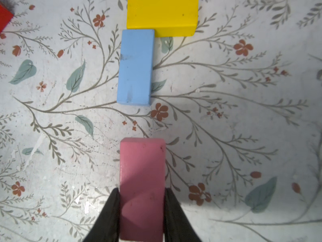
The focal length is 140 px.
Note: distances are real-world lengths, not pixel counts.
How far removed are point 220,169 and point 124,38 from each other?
0.14m

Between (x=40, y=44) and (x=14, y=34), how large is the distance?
3.6cm

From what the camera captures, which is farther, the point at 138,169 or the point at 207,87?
the point at 207,87

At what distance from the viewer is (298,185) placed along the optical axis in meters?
0.13

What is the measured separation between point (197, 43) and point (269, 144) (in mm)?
103

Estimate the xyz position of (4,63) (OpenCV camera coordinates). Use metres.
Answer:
(-0.172, -0.059, 0.126)

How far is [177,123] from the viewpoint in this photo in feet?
0.42

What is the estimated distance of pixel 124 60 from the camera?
114 millimetres

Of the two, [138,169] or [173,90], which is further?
[173,90]

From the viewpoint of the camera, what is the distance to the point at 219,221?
126 millimetres

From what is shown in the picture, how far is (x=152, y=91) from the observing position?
128 millimetres

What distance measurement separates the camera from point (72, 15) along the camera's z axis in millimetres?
129

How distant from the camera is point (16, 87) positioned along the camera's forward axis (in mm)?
125

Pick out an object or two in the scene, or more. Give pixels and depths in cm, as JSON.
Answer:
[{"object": "light blue block", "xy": [136, 66], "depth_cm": 11.4}, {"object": "pink block", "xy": [142, 163], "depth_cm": 8.5}, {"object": "yellow block", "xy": [162, 16], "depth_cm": 11.6}]

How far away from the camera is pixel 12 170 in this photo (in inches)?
4.84

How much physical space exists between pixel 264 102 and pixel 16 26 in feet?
0.86

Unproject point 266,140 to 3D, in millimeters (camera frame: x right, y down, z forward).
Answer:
(88, 16, 129)
